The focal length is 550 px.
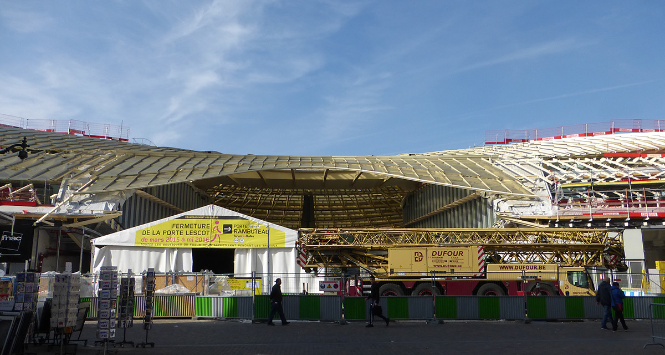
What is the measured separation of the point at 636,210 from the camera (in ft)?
114

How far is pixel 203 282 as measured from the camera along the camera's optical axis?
24688 mm

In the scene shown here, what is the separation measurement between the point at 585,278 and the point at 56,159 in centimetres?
3327

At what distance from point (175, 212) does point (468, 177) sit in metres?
24.7

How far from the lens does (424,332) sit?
1647 cm

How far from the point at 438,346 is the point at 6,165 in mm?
32767

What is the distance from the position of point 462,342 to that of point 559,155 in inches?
1191

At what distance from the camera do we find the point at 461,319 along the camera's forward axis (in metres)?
19.9

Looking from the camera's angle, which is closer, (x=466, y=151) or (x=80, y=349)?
(x=80, y=349)

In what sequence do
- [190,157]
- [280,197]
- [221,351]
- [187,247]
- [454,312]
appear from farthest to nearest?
1. [280,197]
2. [190,157]
3. [187,247]
4. [454,312]
5. [221,351]

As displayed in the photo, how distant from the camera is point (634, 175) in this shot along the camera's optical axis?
3678 cm

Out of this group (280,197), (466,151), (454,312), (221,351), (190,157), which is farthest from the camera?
(280,197)

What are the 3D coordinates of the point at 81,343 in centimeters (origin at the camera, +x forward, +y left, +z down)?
(1406, 645, 425)

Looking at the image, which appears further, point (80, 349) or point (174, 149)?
point (174, 149)

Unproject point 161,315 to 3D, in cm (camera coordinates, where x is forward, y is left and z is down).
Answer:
(2145, 670, 539)

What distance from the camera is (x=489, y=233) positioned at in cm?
2691

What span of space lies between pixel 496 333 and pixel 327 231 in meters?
11.7

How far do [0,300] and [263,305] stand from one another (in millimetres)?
9317

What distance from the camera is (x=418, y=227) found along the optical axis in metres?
53.5

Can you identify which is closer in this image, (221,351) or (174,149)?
(221,351)

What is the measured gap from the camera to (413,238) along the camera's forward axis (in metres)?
26.9

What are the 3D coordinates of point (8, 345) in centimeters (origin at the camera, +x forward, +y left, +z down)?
(1103, 653, 338)

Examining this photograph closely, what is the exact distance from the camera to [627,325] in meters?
18.0
